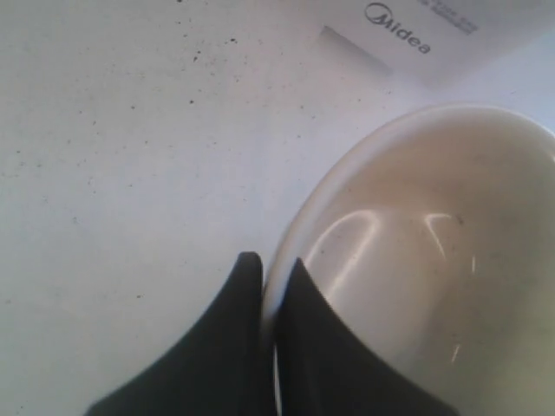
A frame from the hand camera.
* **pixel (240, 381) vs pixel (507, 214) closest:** pixel (240, 381)
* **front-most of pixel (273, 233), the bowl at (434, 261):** the bowl at (434, 261)
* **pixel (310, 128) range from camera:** 219 millimeters
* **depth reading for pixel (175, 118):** 206 millimeters
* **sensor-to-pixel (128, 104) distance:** 203 millimeters
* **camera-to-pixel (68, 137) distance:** 195 millimeters
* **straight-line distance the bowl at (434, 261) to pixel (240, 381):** 120 millimeters
